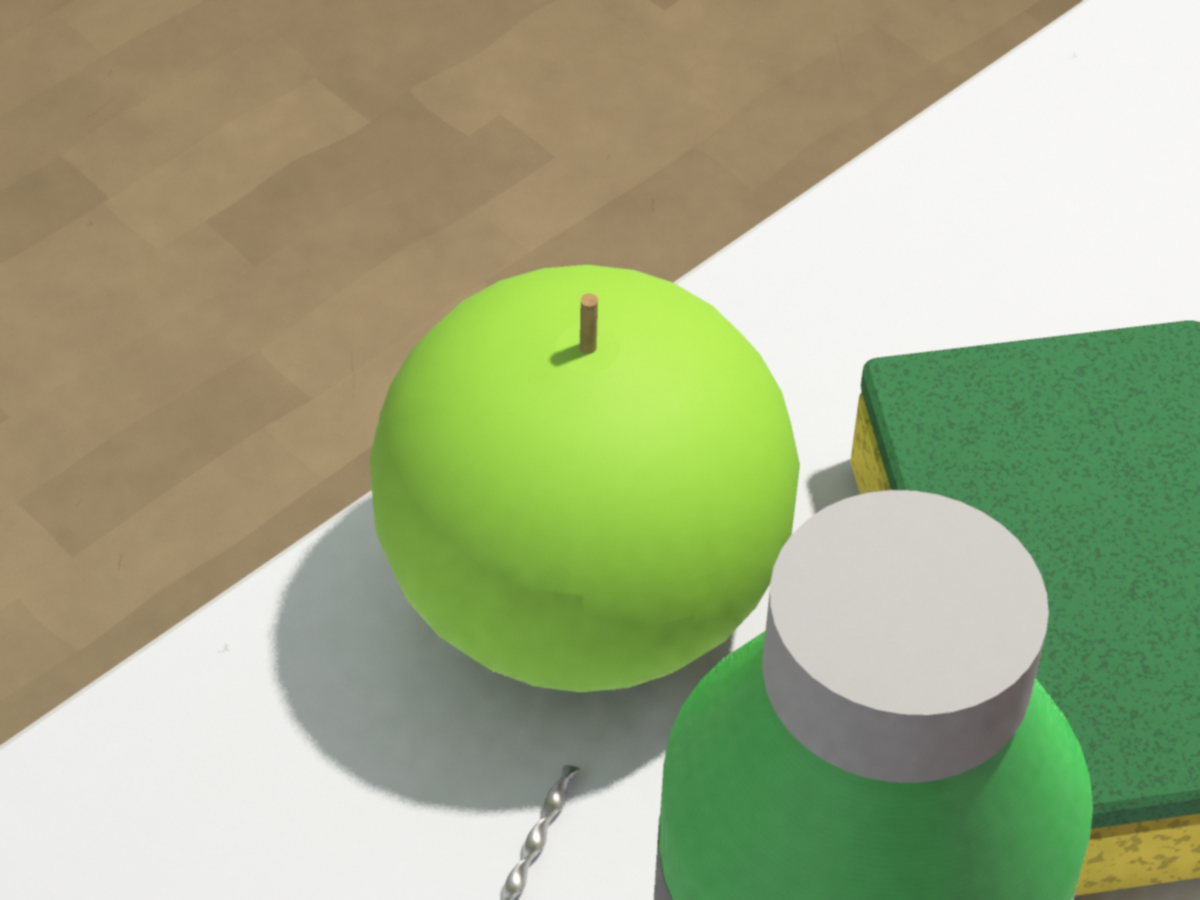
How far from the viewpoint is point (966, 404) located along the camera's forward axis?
1.526ft

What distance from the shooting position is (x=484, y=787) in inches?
17.68

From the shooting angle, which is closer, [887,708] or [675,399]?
[887,708]

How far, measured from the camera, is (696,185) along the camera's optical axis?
1806mm

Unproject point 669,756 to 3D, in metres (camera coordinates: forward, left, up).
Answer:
(0.352, -0.008, -0.036)

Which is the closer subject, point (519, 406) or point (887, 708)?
point (887, 708)

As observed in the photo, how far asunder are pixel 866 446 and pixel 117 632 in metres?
1.158

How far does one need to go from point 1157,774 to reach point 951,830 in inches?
4.03

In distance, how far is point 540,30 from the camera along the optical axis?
188.9 cm

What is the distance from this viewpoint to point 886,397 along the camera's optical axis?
1.528 ft

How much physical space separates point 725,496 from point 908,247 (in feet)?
0.365

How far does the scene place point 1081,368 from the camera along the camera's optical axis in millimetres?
470

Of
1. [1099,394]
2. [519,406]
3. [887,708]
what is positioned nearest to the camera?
[887,708]

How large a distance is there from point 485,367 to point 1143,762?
4.28 inches

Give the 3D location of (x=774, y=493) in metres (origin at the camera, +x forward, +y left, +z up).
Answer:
(0.433, -0.025, -0.006)

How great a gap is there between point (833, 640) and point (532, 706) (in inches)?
5.72

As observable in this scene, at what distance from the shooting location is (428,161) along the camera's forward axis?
1.814 m

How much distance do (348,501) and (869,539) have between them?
1.331 metres

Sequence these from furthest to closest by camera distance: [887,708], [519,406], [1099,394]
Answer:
[1099,394] → [519,406] → [887,708]

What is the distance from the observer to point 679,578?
0.424m

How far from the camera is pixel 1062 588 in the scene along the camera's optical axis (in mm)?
443

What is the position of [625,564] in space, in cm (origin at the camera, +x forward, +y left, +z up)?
(42.0, -0.4, -1.6)
